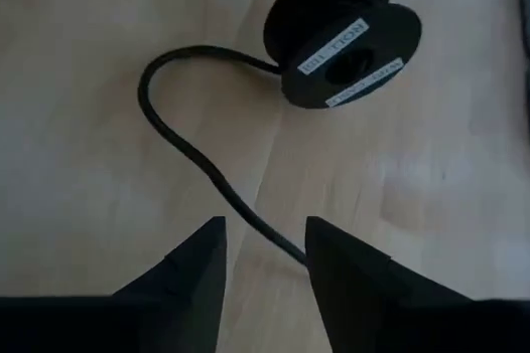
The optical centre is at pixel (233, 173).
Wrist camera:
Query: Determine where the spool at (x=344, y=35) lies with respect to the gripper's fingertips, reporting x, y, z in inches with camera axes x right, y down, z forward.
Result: (1.4, -3.0, 1.0)
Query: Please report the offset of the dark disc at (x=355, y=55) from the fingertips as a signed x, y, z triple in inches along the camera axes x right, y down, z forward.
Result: (1.8, -2.9, 1.8)
